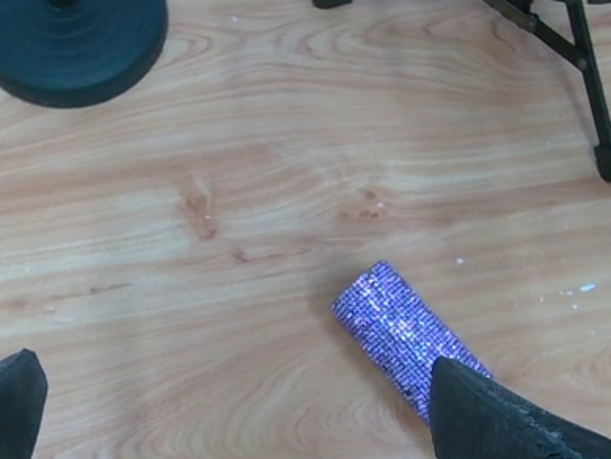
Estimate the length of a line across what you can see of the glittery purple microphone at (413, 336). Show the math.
Physical span ≈ 3.5 cm
Endpoints: (380, 367), (436, 316)
Span in the image = √((436 - 380)² + (367 - 316)²) = 76 px
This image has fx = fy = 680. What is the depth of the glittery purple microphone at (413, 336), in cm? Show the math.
Distance from the camera = focal length · physical span / span in the image = 680 · 3.5 / 76 = 31.3 cm
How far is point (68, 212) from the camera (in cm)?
35.4
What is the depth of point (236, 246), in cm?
35.5
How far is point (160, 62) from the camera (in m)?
0.377
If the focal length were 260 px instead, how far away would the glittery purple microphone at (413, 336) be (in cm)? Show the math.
Distance from the camera = focal length · physical span / span in the image = 260 · 3.5 / 76 = 12.0 cm
